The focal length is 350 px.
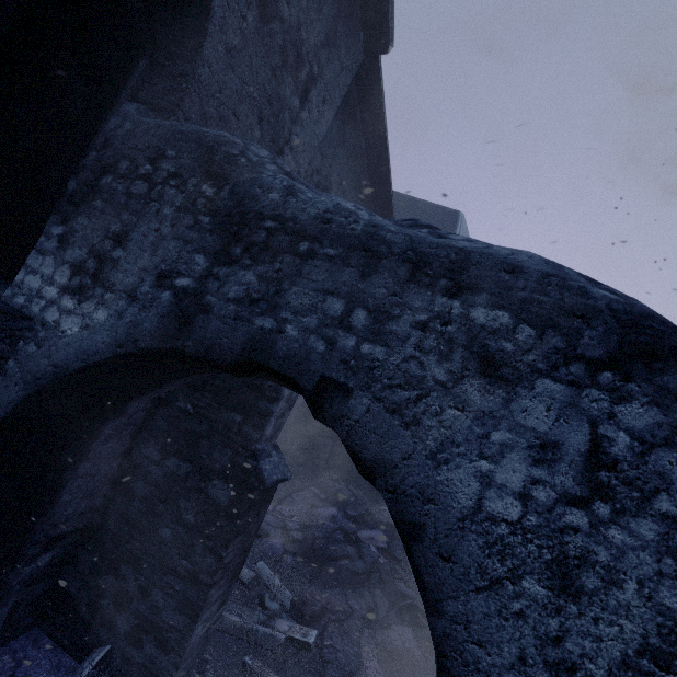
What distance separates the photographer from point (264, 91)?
318 cm

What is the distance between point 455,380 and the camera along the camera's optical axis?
55.9 inches

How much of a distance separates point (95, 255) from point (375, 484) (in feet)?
6.86

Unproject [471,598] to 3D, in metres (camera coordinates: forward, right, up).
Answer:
(1.20, 0.46, -0.89)

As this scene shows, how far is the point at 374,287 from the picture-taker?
5.28 ft

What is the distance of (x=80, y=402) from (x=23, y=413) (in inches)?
11.4

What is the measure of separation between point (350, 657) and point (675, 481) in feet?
14.2

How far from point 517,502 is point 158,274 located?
204 centimetres

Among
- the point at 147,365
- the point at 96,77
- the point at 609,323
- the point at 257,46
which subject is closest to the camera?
the point at 609,323

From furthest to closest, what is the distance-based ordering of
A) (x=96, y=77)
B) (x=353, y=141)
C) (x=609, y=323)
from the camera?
(x=353, y=141)
(x=96, y=77)
(x=609, y=323)

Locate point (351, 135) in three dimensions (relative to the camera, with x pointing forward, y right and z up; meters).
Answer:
(5.95, 0.21, 3.44)

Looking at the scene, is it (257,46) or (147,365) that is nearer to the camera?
(147,365)

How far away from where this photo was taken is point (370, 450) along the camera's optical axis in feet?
4.68

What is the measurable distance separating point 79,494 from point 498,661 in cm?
335

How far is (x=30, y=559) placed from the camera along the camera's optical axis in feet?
9.18

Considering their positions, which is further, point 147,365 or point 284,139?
point 284,139

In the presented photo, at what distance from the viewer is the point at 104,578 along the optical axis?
123 inches

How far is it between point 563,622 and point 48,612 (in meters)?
4.21

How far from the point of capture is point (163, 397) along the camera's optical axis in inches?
133

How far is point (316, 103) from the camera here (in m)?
4.00

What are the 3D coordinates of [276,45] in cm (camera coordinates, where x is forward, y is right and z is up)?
(309, -55, 259)

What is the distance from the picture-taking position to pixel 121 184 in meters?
2.22

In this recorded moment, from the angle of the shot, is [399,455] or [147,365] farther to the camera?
[147,365]
